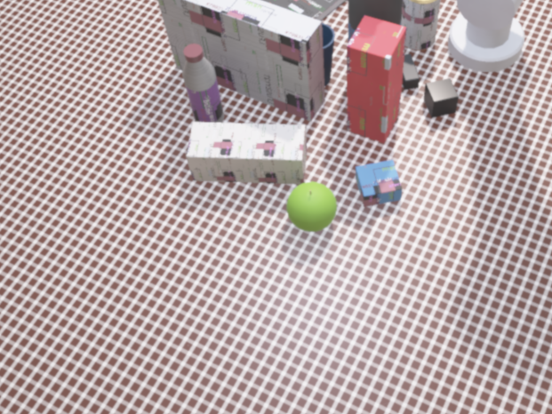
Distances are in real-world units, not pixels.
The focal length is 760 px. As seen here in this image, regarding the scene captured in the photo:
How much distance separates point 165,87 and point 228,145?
244 mm

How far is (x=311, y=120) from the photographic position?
1.337 m

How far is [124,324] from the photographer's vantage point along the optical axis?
1.158 metres

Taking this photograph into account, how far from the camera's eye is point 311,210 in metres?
1.161

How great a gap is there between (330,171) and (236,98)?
0.236 metres

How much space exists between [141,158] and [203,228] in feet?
0.610

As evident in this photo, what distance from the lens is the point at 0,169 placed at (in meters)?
1.338

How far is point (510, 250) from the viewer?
1.171 meters

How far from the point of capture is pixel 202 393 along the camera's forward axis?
1.090 meters

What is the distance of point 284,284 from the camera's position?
1.172m

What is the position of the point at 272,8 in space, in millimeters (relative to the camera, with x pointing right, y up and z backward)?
(-6, 318, -1223)

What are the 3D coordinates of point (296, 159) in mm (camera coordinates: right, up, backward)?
(33, 76, -1211)

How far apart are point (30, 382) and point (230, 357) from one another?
0.292 m

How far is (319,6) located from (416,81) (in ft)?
0.861

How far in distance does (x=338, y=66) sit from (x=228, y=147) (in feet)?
0.998

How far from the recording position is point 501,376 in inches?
41.94

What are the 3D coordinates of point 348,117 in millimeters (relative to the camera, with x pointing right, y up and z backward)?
(122, 151, -1288)

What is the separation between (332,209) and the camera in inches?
46.25
